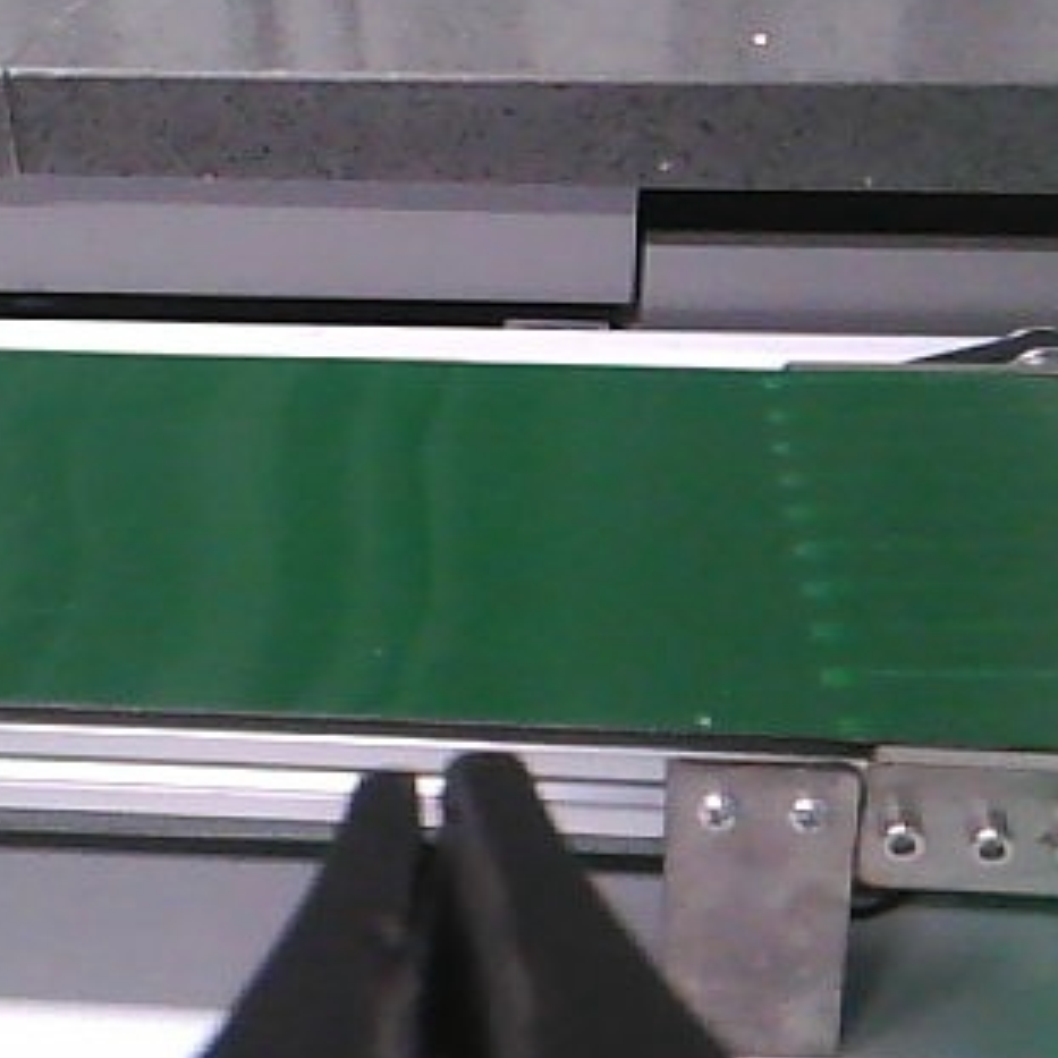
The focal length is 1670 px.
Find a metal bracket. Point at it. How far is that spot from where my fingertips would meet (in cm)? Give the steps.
Where the fingertips would meet: at (467, 893), depth ≈ 11.7 cm
Metal bracket: at (760, 899), depth ≈ 30.3 cm
Forward = object depth - fingertip depth = 30.3 - 11.7 = 18.6 cm
Right of the fingertips ≈ 5.8 cm
Down from the fingertips ≈ 5.2 cm
Straight-line distance = √(forward² + right² + down²) = √(18.6² + 5.8² + 5.2²) = 20.2 cm
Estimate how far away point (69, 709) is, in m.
0.305
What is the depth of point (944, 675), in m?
0.308
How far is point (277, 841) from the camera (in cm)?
33.6
